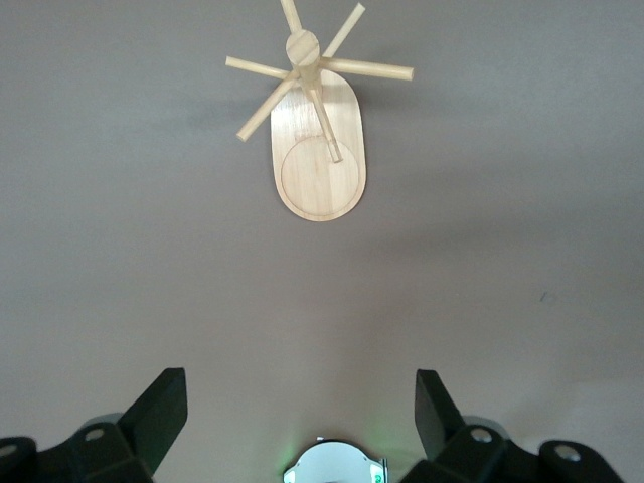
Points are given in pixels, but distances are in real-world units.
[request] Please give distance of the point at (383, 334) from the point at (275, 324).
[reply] 18.6 cm
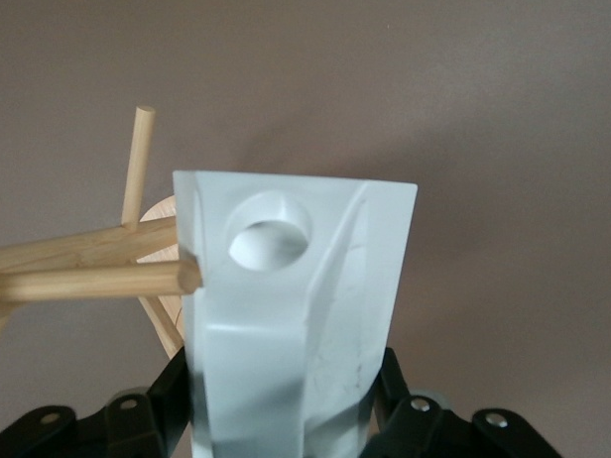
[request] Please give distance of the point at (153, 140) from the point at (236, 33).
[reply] 13.2 cm
